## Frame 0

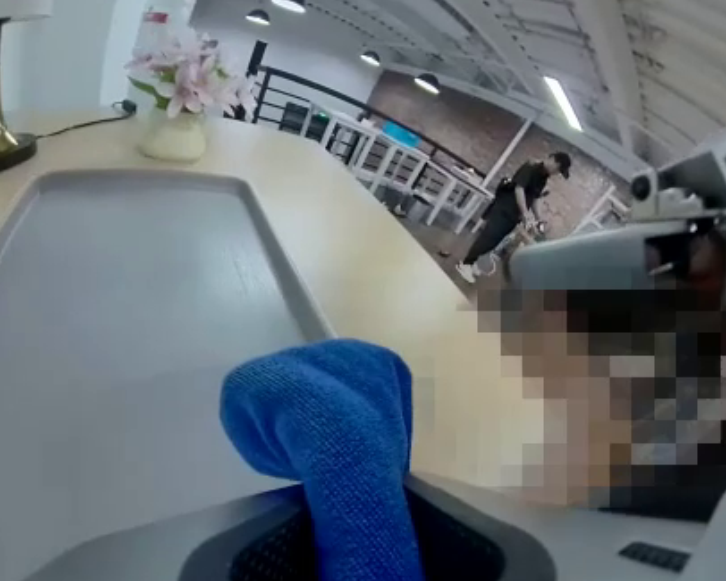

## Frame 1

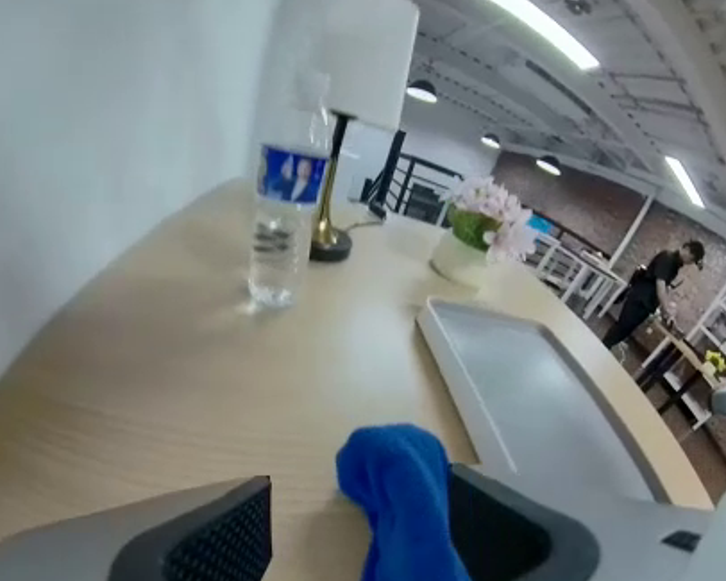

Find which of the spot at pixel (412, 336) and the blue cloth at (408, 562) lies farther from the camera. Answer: The spot at pixel (412, 336) is farther.
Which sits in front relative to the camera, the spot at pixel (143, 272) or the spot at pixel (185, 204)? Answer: It's the spot at pixel (143, 272).
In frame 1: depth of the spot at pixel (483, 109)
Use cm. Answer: 525.3 cm, roughly.
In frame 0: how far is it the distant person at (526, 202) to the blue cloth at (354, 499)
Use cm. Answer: Around 306.6 cm.
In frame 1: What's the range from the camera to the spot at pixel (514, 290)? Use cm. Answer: Maybe 62.5 cm.
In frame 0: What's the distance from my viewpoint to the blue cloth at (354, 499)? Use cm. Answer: 6.6 cm or so.
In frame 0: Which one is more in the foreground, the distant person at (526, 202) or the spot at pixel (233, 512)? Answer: The spot at pixel (233, 512) is nearer the lens.
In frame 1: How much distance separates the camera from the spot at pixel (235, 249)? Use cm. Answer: Roughly 39.2 cm from the viewpoint.
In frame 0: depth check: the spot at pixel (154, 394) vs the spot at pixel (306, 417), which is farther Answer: It's the spot at pixel (154, 394).
